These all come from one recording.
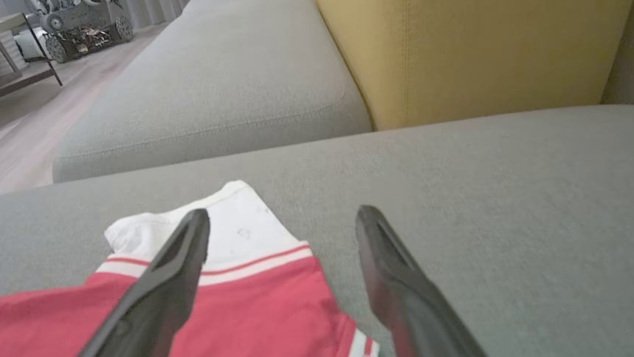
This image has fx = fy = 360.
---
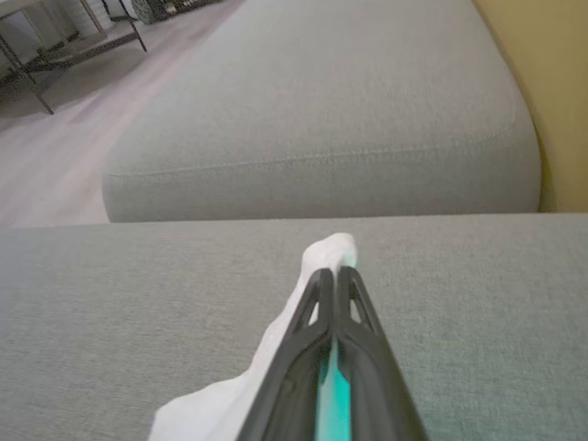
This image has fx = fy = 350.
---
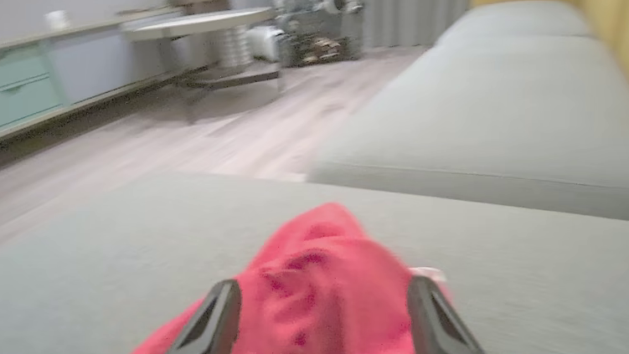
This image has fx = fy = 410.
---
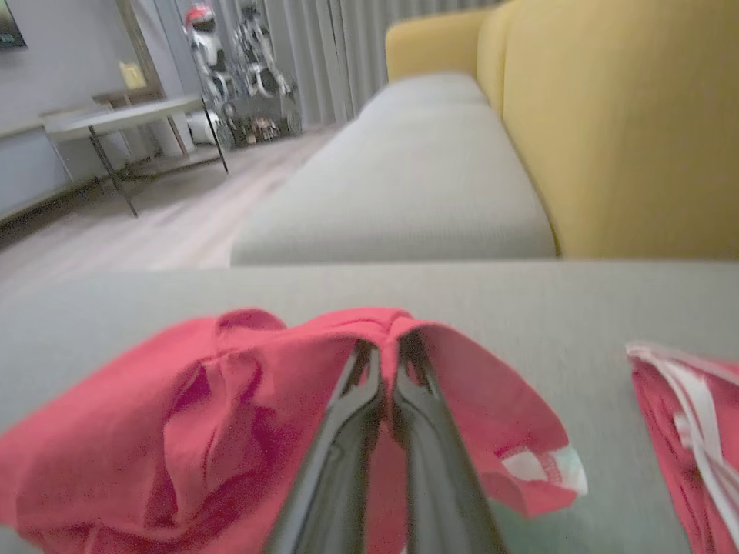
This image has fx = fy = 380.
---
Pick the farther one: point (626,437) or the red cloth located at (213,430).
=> point (626,437)
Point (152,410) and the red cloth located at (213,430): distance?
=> about 3cm
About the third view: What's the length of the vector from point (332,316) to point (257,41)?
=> about 384cm
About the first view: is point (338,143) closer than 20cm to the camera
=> no
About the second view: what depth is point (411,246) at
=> about 22cm
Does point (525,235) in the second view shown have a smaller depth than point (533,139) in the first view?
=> yes
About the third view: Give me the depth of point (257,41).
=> about 379cm
